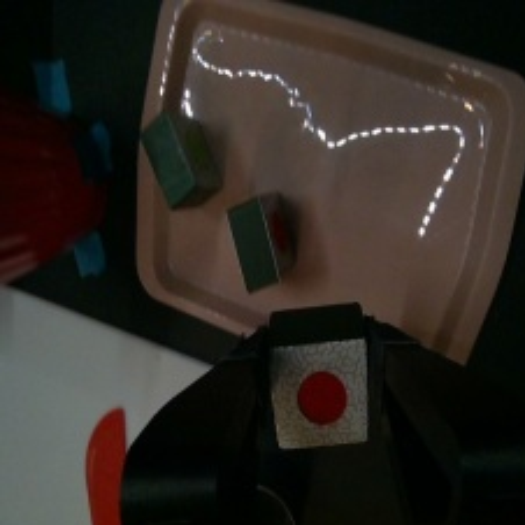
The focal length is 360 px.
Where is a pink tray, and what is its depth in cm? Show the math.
Position in the image: (349, 96)
Opposite edges: (139, 148), (517, 211)
Apparent span = sqrt((517 - 139)**2 + (211 - 148)**2) = 383 px
Physical span ~ 20.7 cm
Distance = focal length * physical span / apparent span = 360 * 20.7 / 383 = 19.5 cm
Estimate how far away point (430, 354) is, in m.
0.108
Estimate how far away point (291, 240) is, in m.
0.227
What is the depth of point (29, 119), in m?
0.189
